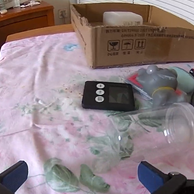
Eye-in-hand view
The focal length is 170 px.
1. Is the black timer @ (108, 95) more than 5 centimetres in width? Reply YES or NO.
YES
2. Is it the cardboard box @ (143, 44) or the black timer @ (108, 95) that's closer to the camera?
black timer
